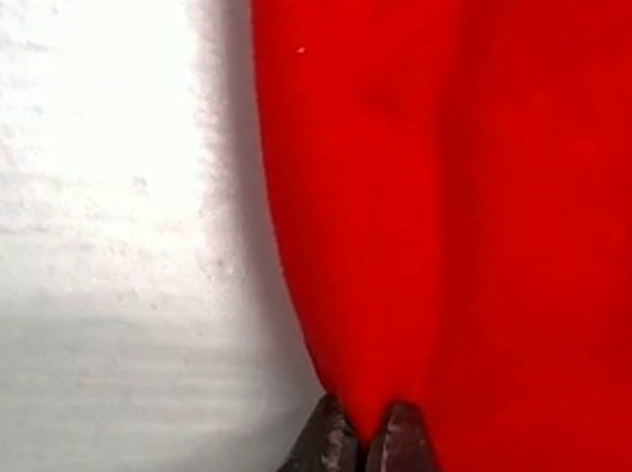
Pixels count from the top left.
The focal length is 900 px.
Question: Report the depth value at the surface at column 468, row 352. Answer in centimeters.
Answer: 15.0 centimeters

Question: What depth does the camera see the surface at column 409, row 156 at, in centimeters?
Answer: 15.0 centimeters

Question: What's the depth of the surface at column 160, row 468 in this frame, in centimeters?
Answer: 14.2 centimeters

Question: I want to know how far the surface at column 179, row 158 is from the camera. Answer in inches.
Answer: 5.7 inches

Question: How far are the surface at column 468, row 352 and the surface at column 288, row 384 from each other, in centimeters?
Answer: 3.1 centimeters

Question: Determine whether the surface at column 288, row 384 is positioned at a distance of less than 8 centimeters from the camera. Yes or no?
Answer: no

